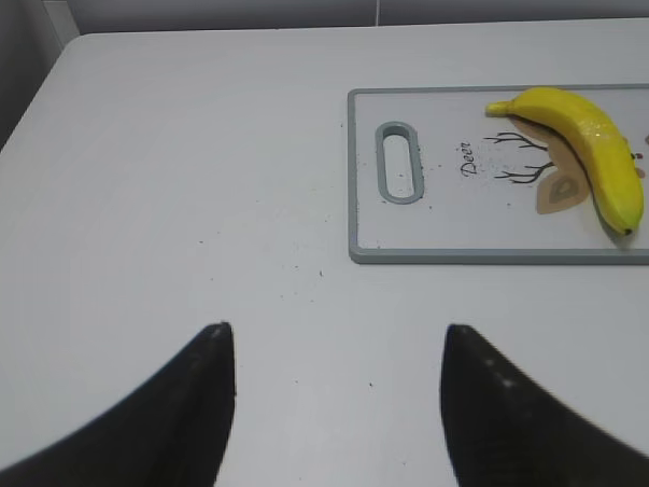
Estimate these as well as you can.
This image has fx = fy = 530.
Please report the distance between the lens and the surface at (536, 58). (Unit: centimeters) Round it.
60 centimeters, roughly.
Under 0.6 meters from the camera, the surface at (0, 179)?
yep
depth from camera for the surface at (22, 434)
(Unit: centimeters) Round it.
It's about 35 centimeters away.
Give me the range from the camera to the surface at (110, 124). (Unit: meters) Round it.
The camera is 0.55 meters from the surface at (110, 124).
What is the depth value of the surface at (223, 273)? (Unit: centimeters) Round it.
I'd say 43 centimeters.
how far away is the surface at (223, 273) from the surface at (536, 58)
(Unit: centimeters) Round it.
Roughly 43 centimeters in a straight line.
